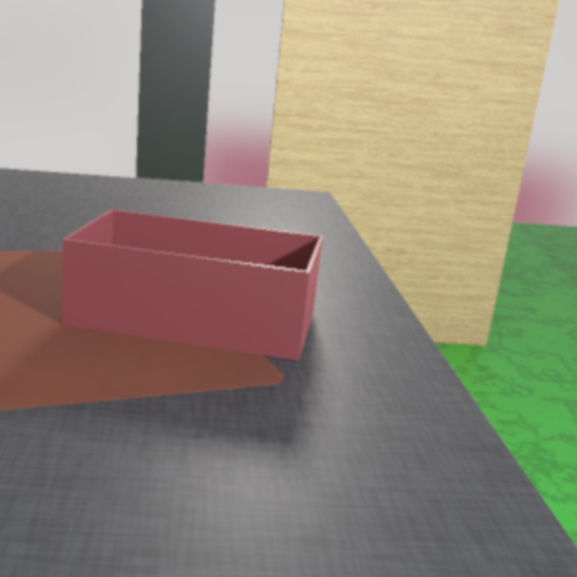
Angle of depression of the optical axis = 18°
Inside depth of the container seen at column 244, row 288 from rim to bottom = 5.0 centimeters
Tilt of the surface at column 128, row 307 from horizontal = 90°
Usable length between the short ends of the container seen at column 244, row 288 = 13.7 centimeters
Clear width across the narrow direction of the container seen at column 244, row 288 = 8.0 centimeters
